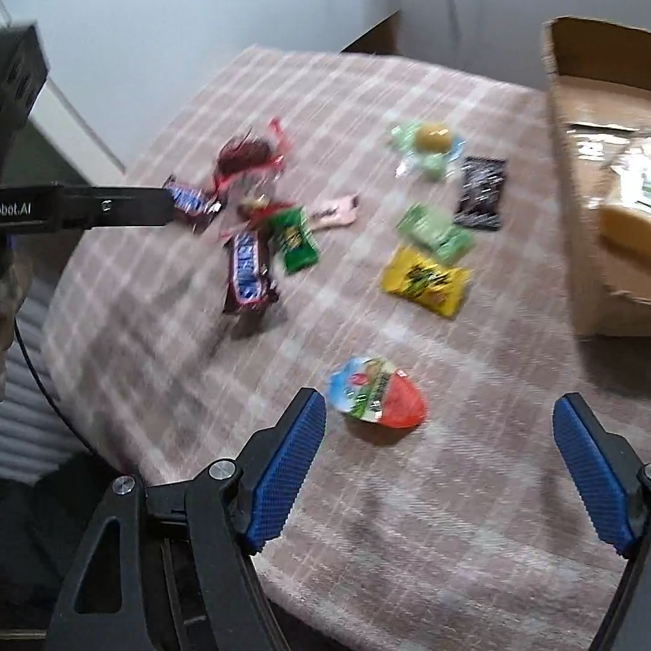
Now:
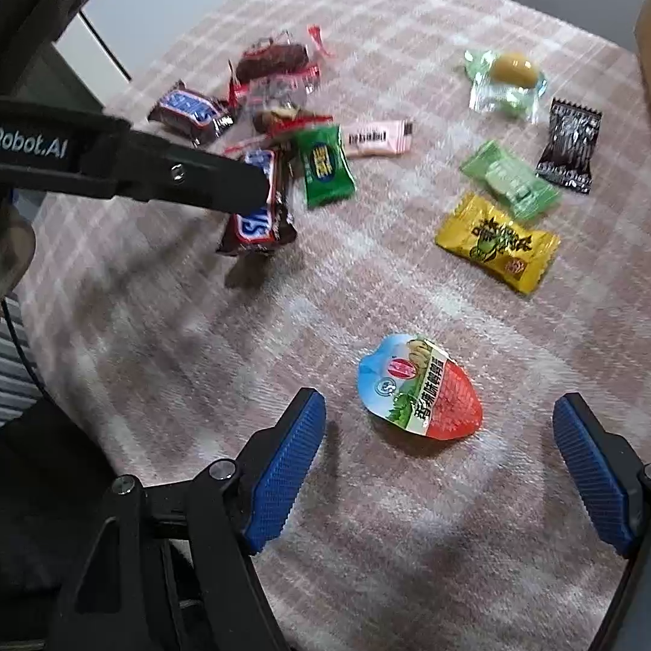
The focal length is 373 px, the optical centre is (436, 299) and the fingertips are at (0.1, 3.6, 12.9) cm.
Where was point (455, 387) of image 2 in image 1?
[401, 390]
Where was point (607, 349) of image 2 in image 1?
[523, 350]
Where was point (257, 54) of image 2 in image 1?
[231, 152]
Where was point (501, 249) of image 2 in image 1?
[426, 286]
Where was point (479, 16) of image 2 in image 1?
[407, 88]
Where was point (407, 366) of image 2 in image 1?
[363, 377]
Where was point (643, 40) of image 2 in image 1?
[549, 79]
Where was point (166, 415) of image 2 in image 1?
[195, 442]
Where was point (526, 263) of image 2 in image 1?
[446, 293]
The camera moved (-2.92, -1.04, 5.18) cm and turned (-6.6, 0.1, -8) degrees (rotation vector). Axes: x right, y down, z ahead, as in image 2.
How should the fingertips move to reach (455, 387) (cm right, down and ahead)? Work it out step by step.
Same point in image 1: (401, 390)
Lens distortion: small
With the camera's turn undone = (401, 390) rotated by (6.6, -0.1, 8) degrees = (392, 340)
Disparity in x = 392 - 455 = -63 px
Pixels from centre = 392 - 436 = -44 px
Depth = (focal length × move right - pixels from centre × move ahead) / disparity = (373 × (-2.92) - (-44) × 5.18) / (-63) = (-1089.16 - (-227.92)) / (-63) = -861.24 / (-63) = 13.7 cm
Right of the camera = (x - centre x) × depth / focal length = (455 - 436) × 13.7 / 373 = 0.7 cm
Down from the camera = (y - centre y) × depth / focal length = (387 - 299) × 13.7 / 373 = 3.2 cm
Offset = (right, down, depth) - fingertips = (0.7, 3.2, 13.7) - (0.1, 3.6, 12.9) = (0.6, -0.4, 0.8) cm
Would the fingertips close on that exact spot? maybe
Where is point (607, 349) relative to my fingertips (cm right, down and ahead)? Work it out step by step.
Same point in image 1: (523, 350)
Lens distortion: too large to triangulate
Estimated depth ≈ 14.3 cm
Right of the camera ≈ 7.1 cm
Down from the camera ≈ 2.1 cm
Offset = (right, down, depth) - fingertips = (7.1, 2.1, 14.3) - (0.1, 3.6, 12.9) = (7.0, -1.5, 1.4) cm
Would the fingertips close on that exact spot? no
